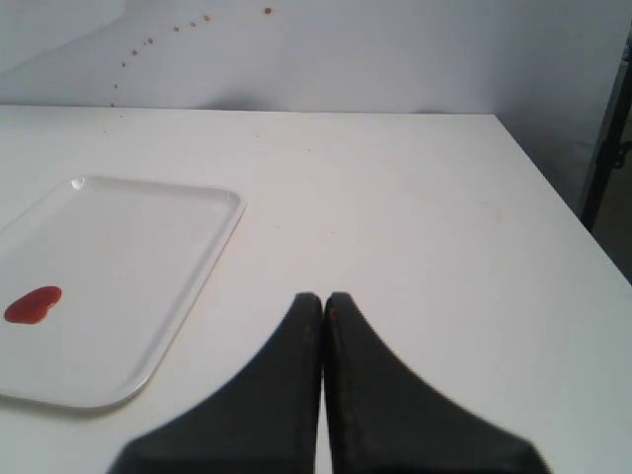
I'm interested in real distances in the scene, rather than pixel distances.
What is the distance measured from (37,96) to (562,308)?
753 millimetres

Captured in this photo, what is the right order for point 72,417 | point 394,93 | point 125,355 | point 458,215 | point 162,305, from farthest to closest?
point 394,93 → point 458,215 → point 162,305 → point 125,355 → point 72,417

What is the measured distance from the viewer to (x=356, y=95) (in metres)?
0.73

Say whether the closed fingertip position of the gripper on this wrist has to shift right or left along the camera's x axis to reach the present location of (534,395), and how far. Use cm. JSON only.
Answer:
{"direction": "right", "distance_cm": 14.1}

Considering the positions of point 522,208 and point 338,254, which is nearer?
point 338,254

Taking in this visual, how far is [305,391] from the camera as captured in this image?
7.3 centimetres

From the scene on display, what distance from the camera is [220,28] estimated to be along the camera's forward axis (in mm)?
684

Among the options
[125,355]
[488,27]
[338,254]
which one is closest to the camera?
[125,355]

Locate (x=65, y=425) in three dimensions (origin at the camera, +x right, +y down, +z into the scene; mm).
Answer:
(-151, 126, 296)

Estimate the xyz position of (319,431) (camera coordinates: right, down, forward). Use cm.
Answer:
(0.2, 12.8, 29.3)

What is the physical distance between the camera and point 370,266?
0.43 meters

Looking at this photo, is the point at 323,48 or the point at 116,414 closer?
the point at 116,414

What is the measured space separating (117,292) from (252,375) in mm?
351

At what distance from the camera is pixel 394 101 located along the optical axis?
0.73 metres

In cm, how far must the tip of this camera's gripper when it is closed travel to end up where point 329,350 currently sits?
2.4

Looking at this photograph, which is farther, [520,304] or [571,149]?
[571,149]

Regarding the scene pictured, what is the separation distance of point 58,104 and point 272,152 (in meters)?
0.37

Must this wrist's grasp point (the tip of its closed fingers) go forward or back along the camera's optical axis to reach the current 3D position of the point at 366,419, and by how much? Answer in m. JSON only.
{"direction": "back", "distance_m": 0.057}

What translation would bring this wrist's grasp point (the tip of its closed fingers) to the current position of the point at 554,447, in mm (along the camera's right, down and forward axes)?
(139, 103, 170)

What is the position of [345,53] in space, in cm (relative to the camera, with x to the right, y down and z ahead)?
(4.2, -23.4, 70.0)

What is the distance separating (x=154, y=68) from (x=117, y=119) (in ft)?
0.30

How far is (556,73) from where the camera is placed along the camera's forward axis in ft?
2.26

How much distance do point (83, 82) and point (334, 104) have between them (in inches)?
14.70

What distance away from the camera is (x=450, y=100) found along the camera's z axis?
72.8 centimetres

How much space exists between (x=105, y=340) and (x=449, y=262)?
11.35 inches

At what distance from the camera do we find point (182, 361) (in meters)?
0.34

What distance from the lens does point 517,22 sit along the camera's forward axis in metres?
0.66
